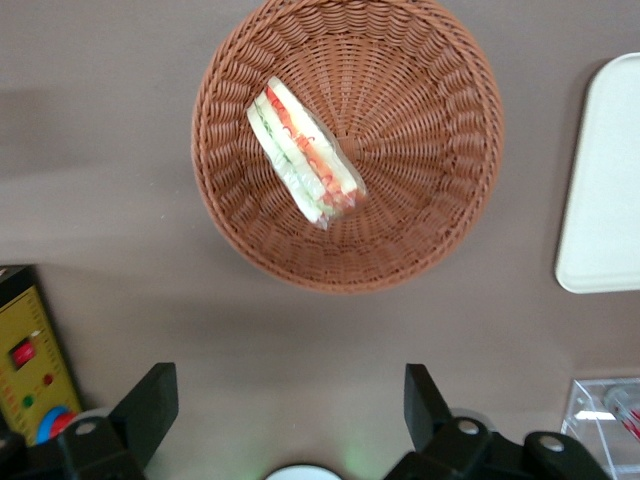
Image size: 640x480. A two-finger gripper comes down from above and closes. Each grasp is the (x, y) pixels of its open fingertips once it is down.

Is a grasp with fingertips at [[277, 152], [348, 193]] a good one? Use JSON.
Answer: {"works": false, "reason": "finger_hits_object"}

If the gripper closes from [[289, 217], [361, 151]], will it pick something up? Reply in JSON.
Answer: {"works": true}

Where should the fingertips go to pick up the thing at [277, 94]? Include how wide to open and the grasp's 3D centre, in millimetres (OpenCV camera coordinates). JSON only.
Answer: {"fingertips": [[286, 201], [343, 143]], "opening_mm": 68, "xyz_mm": [-7, -60, 323]}

